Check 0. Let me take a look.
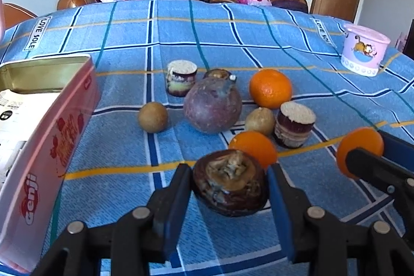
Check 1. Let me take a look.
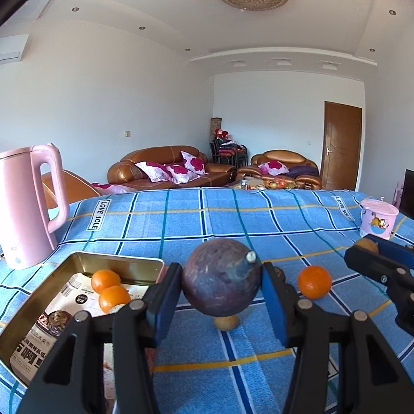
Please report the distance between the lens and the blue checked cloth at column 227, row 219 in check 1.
Approximately 0.396 meters
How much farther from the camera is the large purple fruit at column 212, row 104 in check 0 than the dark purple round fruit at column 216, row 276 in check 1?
0.076 meters
